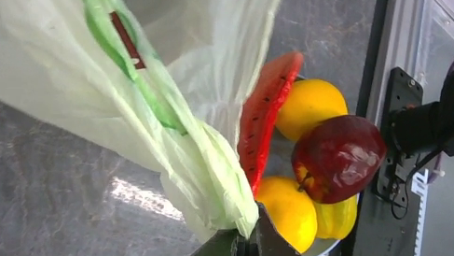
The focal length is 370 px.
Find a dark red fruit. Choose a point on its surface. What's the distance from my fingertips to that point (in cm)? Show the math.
Where the fingertips would meet: at (248, 210), depth: about 14.9 cm
Dark red fruit: at (337, 159), depth: about 30.2 cm
Forward = object depth - fingertip depth = 30.2 - 14.9 = 15.3 cm
Right of the fingertips: about 7.2 cm
Down from the fingertips: about -2.3 cm
Straight-line distance = sqrt(forward^2 + right^2 + down^2) = sqrt(15.3^2 + 7.2^2 + (-2.3)^2) = 17.1 cm
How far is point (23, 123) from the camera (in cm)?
27.2
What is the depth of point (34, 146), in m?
0.274
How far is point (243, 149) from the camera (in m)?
0.312
